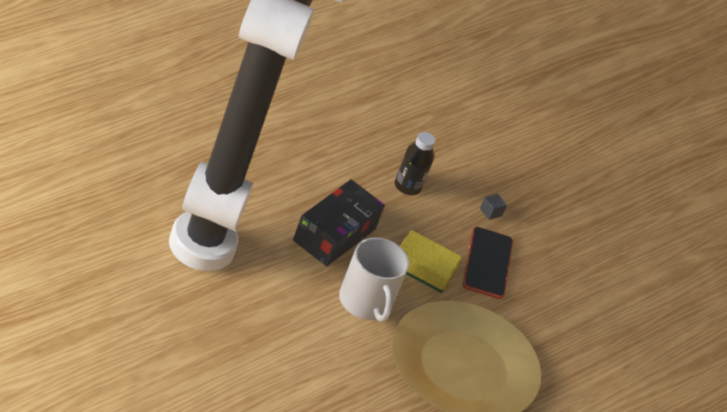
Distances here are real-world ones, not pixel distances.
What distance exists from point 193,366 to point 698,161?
3.708ft

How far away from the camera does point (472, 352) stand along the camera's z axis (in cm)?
389.4

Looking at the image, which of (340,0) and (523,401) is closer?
(523,401)

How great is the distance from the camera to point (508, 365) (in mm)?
3893

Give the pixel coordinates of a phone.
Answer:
(488, 263)

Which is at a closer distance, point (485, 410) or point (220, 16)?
point (485, 410)

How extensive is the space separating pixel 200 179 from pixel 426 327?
44.1 centimetres

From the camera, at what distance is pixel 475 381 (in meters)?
3.851

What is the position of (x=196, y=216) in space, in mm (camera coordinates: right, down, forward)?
(-262, 17, 3827)

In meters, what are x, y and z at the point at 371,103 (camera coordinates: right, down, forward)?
(0.014, -0.179, 4.252)

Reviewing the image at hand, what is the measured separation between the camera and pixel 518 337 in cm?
392.6

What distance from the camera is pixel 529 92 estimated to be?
172.69 inches

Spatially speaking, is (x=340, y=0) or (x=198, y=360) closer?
(x=198, y=360)

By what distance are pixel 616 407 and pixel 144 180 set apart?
84.9 cm

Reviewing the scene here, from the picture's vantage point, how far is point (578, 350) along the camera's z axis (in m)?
3.965

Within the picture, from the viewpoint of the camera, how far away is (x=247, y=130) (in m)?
3.703

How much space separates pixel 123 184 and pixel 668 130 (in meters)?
1.055

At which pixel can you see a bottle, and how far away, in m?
[416, 165], 4.066 m

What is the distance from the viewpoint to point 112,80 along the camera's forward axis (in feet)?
13.513
